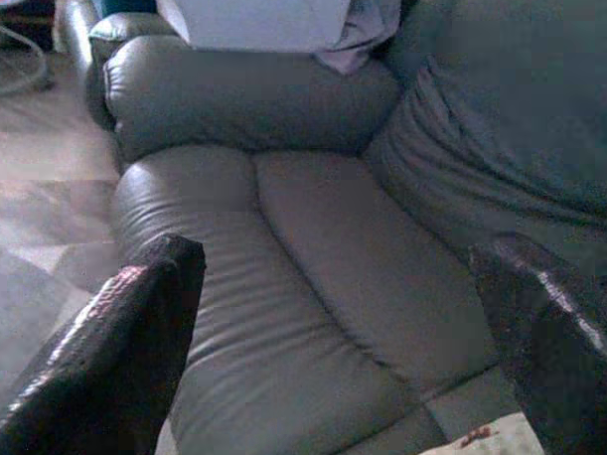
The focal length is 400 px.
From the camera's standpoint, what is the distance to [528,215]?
0.624 m

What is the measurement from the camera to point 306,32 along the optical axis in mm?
803

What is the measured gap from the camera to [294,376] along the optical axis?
1.472ft

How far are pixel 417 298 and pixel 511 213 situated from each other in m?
0.212

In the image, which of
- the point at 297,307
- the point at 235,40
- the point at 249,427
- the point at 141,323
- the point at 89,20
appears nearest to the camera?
the point at 141,323

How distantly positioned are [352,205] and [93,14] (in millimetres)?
1120

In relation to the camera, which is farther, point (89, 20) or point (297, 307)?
point (89, 20)

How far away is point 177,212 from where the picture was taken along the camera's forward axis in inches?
23.56

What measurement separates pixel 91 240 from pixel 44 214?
7.28 inches

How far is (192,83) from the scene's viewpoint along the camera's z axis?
0.699m

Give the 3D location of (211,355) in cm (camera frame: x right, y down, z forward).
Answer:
(-10.4, 14.4, 45.6)

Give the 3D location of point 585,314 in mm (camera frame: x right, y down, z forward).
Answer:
(46, 14, 64)

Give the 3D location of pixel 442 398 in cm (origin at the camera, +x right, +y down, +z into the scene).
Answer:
(16.9, 20.9, 48.6)

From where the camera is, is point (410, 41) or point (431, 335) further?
point (410, 41)

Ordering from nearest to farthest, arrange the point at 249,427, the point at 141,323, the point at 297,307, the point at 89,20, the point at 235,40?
the point at 141,323
the point at 249,427
the point at 297,307
the point at 235,40
the point at 89,20

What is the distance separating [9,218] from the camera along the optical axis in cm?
114.5

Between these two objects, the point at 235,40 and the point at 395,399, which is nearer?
the point at 395,399

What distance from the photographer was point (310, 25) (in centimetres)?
79.6

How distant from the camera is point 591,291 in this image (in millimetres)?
68

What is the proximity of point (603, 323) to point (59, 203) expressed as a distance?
1.405 metres

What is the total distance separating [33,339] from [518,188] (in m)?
1.020

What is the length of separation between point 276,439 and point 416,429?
0.535 ft

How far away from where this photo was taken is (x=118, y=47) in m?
0.807
